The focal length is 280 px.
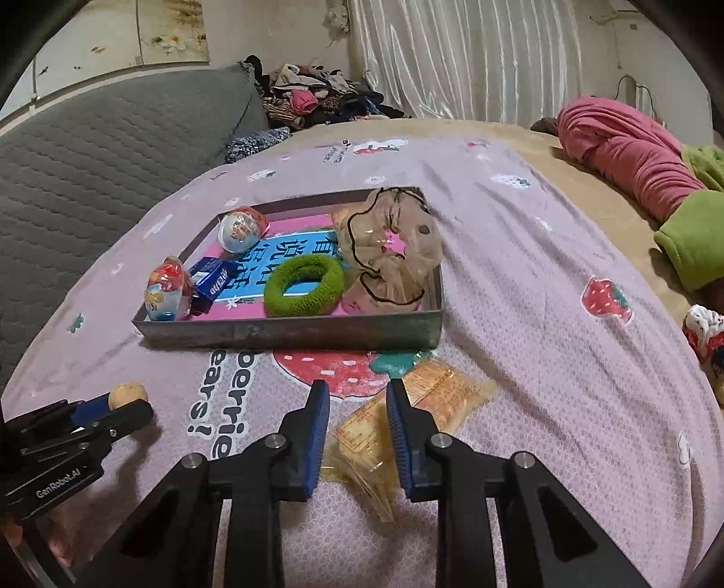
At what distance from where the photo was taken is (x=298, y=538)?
104mm

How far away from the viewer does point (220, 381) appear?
7.86 inches

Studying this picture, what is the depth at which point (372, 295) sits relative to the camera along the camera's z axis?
20.5 centimetres

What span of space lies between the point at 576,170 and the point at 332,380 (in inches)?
30.80

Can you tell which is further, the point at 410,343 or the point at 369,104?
the point at 369,104

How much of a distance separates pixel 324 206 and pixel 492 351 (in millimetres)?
293

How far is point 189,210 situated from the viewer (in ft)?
1.646

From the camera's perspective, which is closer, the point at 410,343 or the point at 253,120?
the point at 410,343

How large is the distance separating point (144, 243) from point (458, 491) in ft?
2.084

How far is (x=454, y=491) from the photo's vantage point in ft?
0.166

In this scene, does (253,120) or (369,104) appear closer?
(253,120)

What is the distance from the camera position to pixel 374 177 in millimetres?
429

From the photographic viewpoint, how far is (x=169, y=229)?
17.76 inches

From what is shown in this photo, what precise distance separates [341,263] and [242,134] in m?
1.370

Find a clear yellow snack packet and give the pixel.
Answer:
[367, 433]

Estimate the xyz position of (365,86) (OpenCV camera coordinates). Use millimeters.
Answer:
(49, -1927, 1744)

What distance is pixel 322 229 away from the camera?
1.103ft

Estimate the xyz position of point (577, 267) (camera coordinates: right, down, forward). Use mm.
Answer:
(226, -50, 220)
